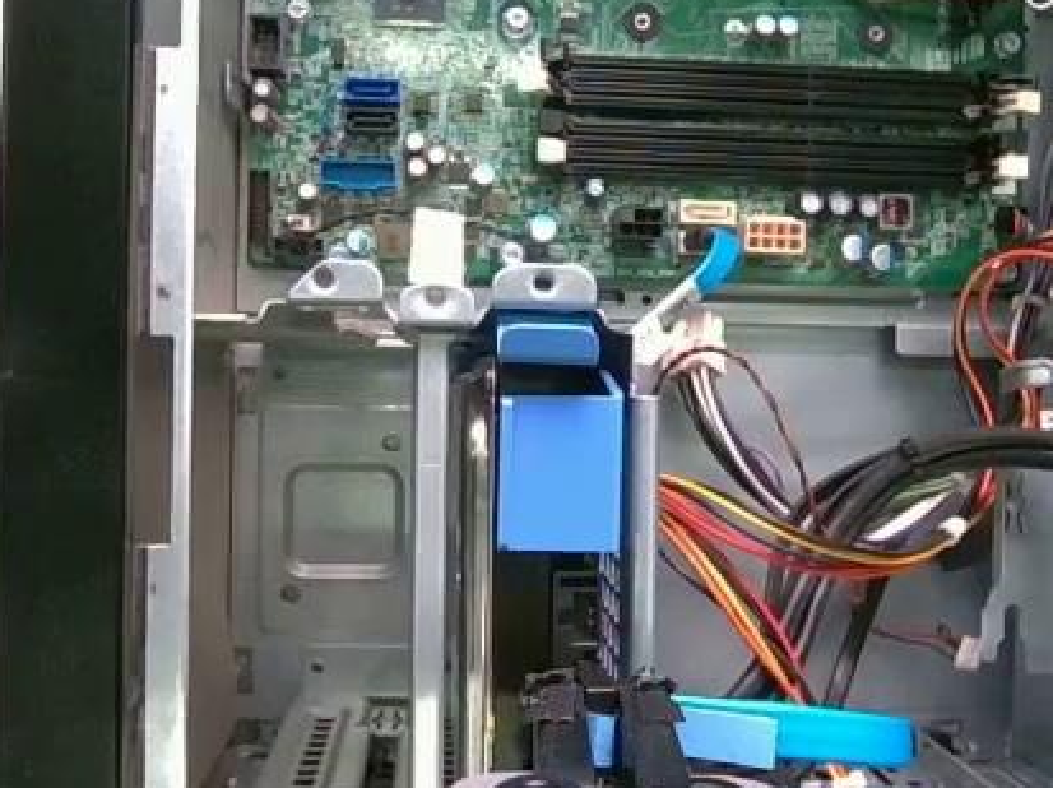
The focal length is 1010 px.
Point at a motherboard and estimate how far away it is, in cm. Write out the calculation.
Position in the image: (554, 6)
Edges: (249, 7), (1024, 14)
Size in pixels = sqrt((1024 - 249)^2 + (14 - 7)^2) = 775 px
Physical size: about 24.4 cm
Depth = focal length * physical size / size in pixels = 1010 * 24.4 / 775 = 31.8 cm
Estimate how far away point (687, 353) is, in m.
0.300
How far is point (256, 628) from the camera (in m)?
0.315
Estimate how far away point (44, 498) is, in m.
0.146
